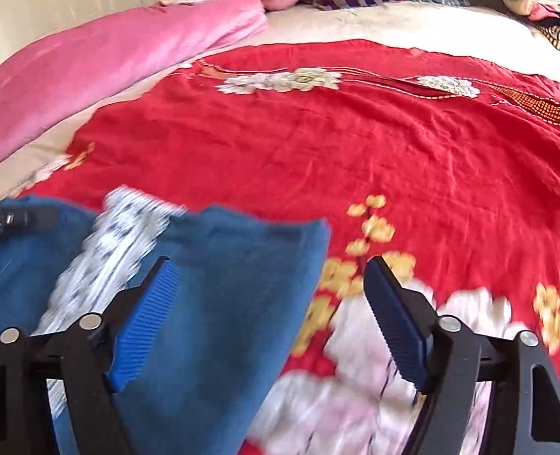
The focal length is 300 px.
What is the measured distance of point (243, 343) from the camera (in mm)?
162

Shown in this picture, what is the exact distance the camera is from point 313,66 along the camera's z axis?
0.484 m

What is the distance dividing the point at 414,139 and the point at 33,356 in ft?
1.093

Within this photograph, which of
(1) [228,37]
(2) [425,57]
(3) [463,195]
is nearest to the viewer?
(3) [463,195]

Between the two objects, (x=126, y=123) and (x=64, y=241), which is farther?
(x=126, y=123)

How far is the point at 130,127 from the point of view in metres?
0.383

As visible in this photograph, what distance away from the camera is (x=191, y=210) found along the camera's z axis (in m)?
0.262

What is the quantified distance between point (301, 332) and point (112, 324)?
0.380 feet

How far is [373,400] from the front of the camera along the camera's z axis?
13.8 centimetres

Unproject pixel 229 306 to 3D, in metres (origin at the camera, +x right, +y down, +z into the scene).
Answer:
(-0.029, 0.047, 0.177)

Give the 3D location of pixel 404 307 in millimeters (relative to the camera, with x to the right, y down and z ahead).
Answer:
(38, 25, 86)

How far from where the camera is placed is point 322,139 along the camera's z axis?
0.301m

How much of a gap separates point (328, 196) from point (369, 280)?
0.144m

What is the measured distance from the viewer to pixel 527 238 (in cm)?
17.5

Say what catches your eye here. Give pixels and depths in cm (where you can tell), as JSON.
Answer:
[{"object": "bed", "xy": [366, 18]}, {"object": "pink blanket", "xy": [109, 58], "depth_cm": 60.3}]

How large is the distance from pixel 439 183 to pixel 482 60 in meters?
0.411

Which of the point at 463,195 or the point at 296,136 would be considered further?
the point at 296,136

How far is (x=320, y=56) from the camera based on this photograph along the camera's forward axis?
0.516 metres
